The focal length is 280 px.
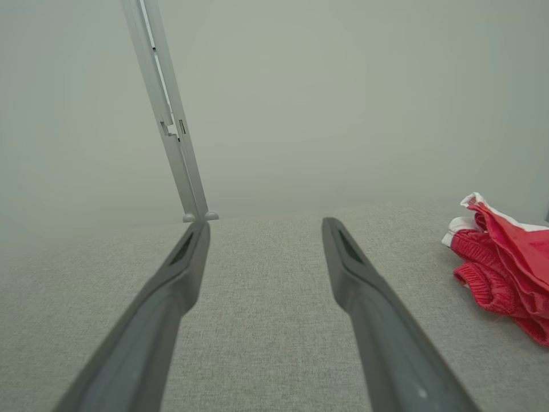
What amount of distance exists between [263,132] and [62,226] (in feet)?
2.309

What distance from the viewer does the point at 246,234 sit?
428mm

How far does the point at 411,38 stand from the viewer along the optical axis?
0.610 meters

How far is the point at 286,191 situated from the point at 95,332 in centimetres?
57.0

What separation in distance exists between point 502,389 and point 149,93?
2.548ft

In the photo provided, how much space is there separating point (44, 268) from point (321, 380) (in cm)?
42.3

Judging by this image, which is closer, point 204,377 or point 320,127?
point 204,377

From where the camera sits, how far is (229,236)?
1.395ft

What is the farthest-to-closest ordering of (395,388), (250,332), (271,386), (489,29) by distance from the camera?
(489,29) > (250,332) > (271,386) > (395,388)

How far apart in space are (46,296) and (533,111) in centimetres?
100.1

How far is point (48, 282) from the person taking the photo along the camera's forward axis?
36.1cm

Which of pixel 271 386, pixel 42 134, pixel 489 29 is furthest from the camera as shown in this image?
pixel 42 134

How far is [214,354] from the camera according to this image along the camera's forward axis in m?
0.244

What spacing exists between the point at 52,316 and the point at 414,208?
0.512m

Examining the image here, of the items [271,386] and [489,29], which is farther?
[489,29]

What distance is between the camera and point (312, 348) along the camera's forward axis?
0.795ft

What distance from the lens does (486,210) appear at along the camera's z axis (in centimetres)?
29.2

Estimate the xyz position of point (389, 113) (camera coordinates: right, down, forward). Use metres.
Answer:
(0.269, -0.217, 0.677)

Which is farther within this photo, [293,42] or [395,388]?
[293,42]

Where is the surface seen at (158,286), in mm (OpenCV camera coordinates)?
(-32, 23, 77)

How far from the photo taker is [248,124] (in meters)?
0.699

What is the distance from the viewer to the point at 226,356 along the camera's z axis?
0.795 feet

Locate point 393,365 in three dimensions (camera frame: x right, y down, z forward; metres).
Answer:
(0.026, 0.034, 0.062)
